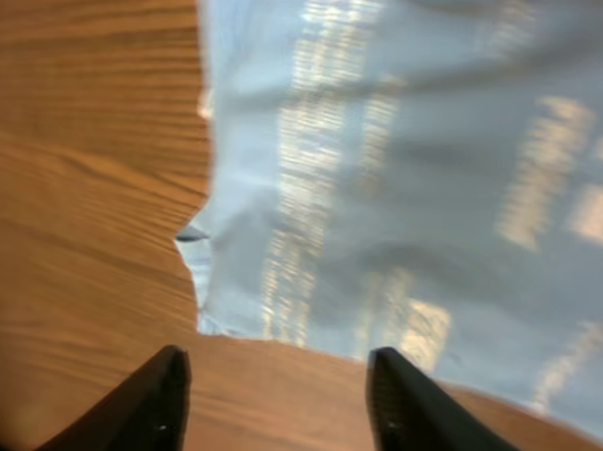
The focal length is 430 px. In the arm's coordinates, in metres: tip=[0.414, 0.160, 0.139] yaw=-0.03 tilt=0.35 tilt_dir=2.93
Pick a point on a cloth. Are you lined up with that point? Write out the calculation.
Cloth: pixel (449, 218)
Spot straight below the gripper: (372, 185)
Error right in the picture ≈ 0.039 m
Error up in the picture ≈ -0.012 m
Picture right, in the arm's axes = (cos(yaw), sin(yaw)) = (cos(-0.03), sin(-0.03)) = (1.000, -0.030)
Picture up, in the arm's axes = (-sin(yaw), cos(yaw)) = (0.030, 1.000)
Move = error right × picture right + error up × picture up = 0.039 × (1.000, -0.030) + (-0.012) × (0.030, 1.000) = (0.039, -0.013) m
Target = tip + move = (0.414, 0.160) + (0.039, -0.013) = (0.453, 0.147) m
Length of the move = √(0.039² + (-0.013)²) = 0.041 m
Lined up (within 0.02 m)? 0.041 ≥ 0.02, so no
